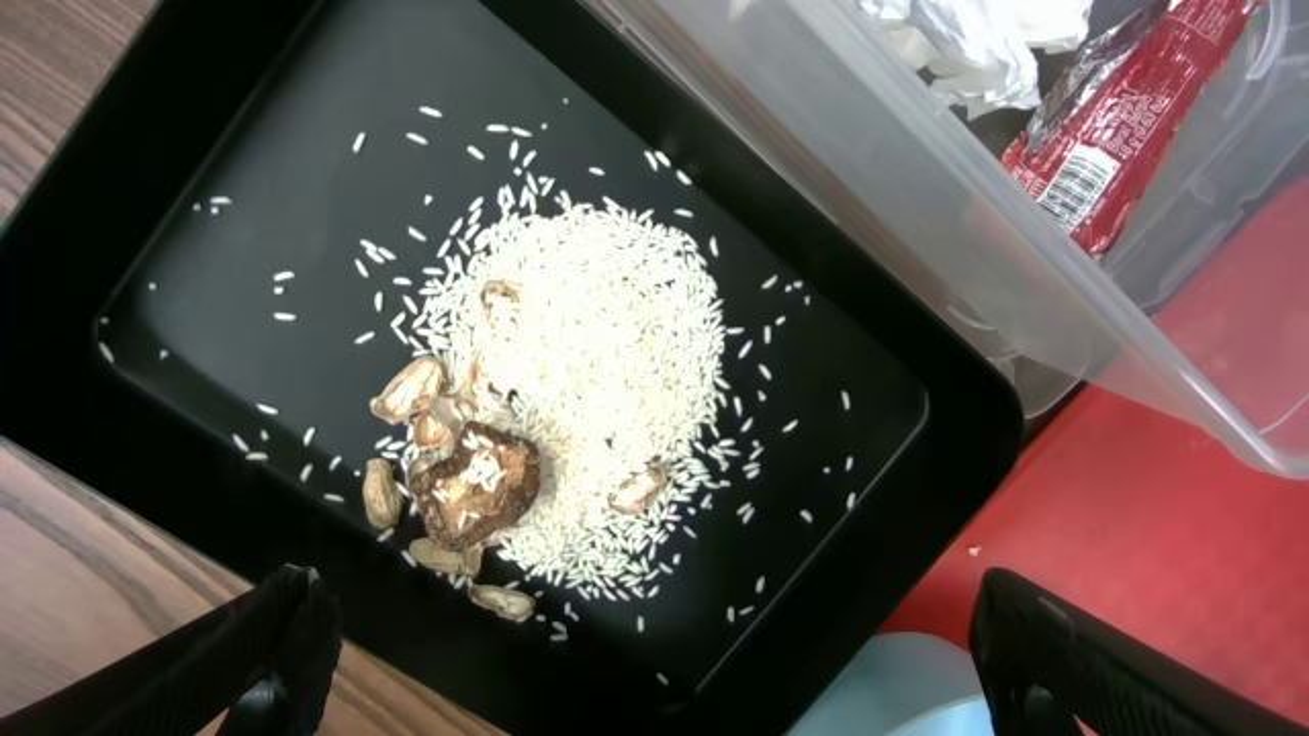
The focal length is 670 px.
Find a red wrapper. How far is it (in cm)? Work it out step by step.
Pixel: (1085, 172)
Opposite edges: (1074, 67), (1177, 130)
Span in pixels = sqrt((1177 - 1074)^2 + (130 - 67)^2) = 121 px
True span: about 4.1 cm
Depth = focal length * true span / span in pixels = 670 * 4.1 / 121 = 22.7 cm
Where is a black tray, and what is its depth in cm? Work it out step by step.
Pixel: (242, 93)
Opposite edges: (93, 103), (908, 585)
Span in pixels = sqrt((908 - 93)^2 + (585 - 103)^2) = 947 px
True span: about 27.1 cm
Depth = focal length * true span / span in pixels = 670 * 27.1 / 947 = 19.2 cm
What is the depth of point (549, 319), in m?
0.219
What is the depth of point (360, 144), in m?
0.208
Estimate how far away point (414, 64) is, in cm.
20.6
